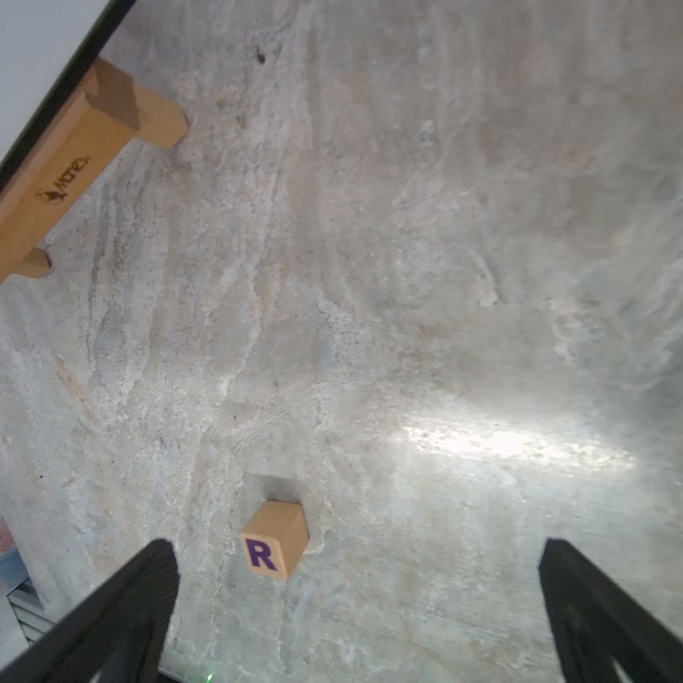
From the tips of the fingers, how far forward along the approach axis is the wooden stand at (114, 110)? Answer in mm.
Around 107 mm.
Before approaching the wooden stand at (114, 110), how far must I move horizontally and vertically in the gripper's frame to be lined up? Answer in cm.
Left 10.0 cm and up 9.6 cm.
